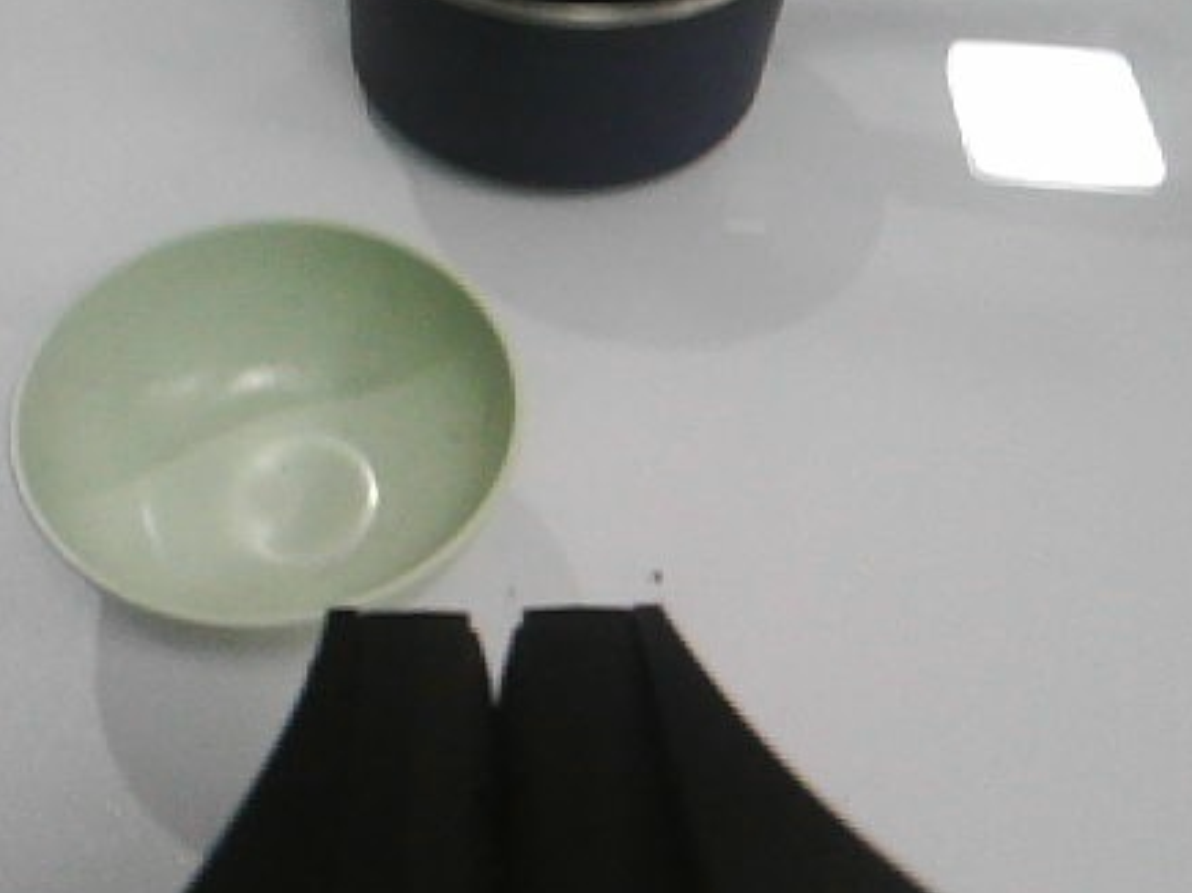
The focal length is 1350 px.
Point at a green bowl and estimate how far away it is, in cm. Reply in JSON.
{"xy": [264, 431], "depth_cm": 42.7}
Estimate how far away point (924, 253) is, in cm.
48.6
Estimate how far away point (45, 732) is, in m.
0.361
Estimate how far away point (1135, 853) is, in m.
0.355
